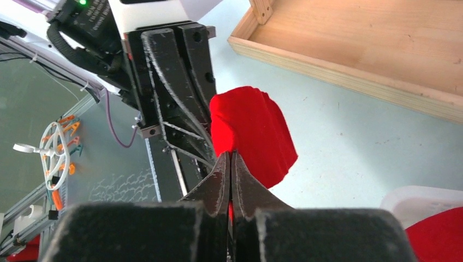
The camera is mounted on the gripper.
Operator: If we only count the gripper's forward direction, how far is the plain red sock at (249, 131) from the fingertips (metres)?
Robot: 0.020 meters.
Operator: Tell me how far into the scene the white basket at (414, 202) sits, measured from the camera. (Unit: metres)
Robot: 0.261 meters.
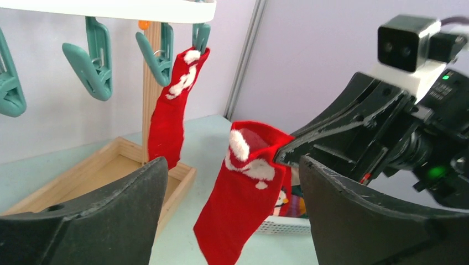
Operator: If we only count the gripper's forward direction, how far is the dangling teal plastic clothespin at (204, 32) from the fingertips (metres)?
Robot: 0.189 meters.
Operator: Tell me how far into the scene the sock at (238, 207) sits, measured from the camera. (Unit: metres)
Robot: 0.247 meters.
